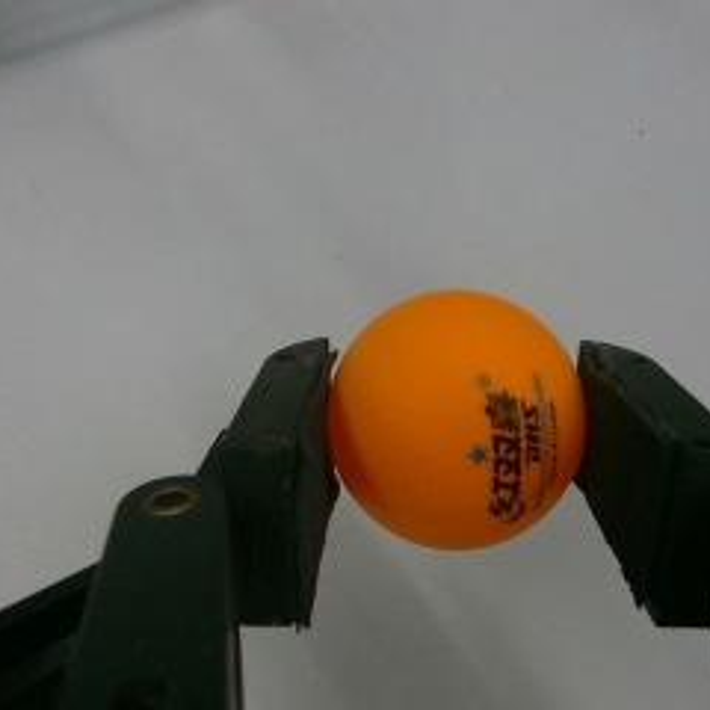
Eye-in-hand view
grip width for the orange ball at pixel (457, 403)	1.4 inches
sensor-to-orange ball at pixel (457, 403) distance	3.0 inches
